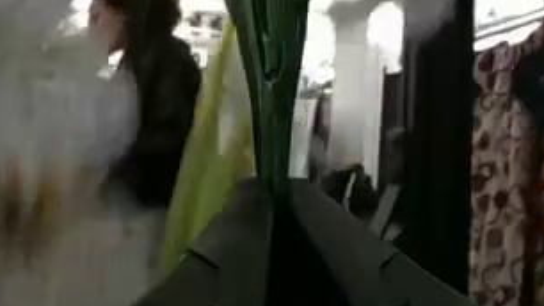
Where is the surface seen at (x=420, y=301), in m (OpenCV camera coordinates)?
(0.016, 0.016, 0.066)

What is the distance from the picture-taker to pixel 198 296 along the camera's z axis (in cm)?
6.4

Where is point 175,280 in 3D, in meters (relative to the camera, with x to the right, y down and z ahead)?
(-0.011, 0.015, 0.068)

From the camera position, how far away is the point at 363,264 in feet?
0.24

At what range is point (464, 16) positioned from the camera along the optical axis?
1.106 feet

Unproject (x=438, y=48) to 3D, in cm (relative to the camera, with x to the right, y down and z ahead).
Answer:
(9.5, -6.0, 33.6)

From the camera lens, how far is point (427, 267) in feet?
1.10

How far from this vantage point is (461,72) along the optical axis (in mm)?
337

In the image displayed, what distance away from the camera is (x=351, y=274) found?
71 millimetres

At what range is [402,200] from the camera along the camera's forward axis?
33.6 centimetres

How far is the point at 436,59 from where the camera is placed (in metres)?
0.34

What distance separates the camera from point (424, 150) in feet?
1.10
